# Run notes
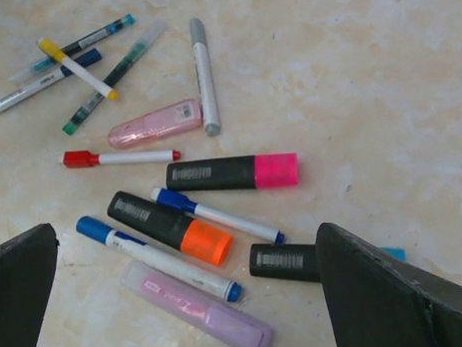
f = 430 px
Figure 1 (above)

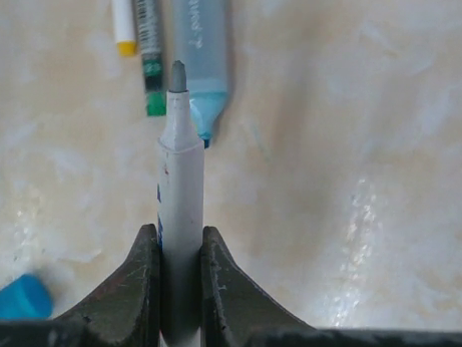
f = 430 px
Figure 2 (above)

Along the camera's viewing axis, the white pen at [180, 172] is 107 millimetres out.
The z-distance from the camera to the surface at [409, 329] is 197 millimetres.
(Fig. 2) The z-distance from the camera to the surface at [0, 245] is 227 millimetres.
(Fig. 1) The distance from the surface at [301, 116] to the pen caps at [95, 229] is 193 millimetres.
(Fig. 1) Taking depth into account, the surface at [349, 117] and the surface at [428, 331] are 292 millimetres apart.
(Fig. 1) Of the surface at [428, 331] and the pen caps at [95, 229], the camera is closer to the surface at [428, 331].
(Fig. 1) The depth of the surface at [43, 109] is 412 millimetres.
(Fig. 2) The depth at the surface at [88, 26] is 210 millimetres.
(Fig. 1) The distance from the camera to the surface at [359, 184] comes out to 337 millimetres.
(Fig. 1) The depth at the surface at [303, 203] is 338 millimetres.
